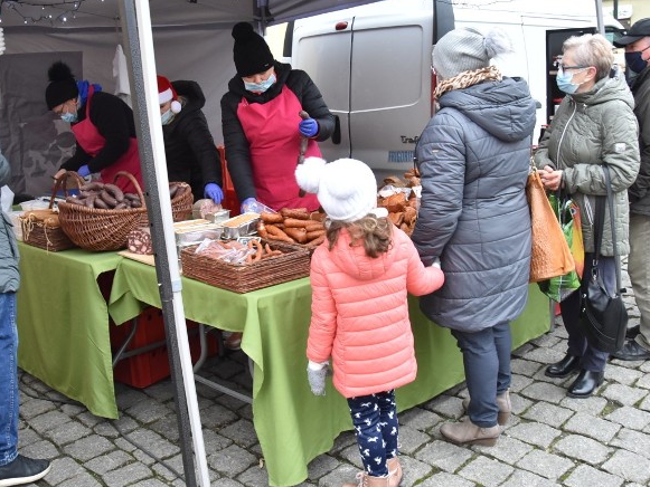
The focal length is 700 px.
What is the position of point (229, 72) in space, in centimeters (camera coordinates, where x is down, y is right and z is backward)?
(-168, -93, -682)

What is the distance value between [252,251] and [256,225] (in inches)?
18.7

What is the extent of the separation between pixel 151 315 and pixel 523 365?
215cm

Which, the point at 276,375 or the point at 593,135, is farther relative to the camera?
the point at 593,135

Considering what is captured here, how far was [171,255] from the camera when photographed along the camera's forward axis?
98.9 inches

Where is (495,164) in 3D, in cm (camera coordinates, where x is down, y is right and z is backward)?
(-33, 71, -292)

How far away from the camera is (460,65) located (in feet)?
9.55

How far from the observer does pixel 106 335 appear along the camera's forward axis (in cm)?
349

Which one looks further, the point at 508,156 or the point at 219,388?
the point at 219,388

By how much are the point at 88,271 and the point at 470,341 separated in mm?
1833

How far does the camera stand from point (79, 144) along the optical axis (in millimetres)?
4606

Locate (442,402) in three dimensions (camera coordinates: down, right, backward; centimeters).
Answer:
(83, 62, -372)

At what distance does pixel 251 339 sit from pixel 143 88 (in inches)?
40.9

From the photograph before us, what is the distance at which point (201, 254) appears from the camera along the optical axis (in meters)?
3.06

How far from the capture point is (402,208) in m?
3.49

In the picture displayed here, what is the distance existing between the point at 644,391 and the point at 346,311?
200 cm

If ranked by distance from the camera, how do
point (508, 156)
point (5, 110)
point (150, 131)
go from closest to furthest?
point (150, 131) → point (508, 156) → point (5, 110)

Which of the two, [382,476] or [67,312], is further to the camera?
[67,312]

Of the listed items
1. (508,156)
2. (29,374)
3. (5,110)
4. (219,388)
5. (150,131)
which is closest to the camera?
(150,131)

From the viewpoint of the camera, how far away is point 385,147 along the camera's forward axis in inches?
232

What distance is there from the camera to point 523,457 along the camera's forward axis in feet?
10.4

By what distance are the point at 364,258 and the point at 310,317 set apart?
1.76 ft

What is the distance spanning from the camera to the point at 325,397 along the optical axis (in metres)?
3.10
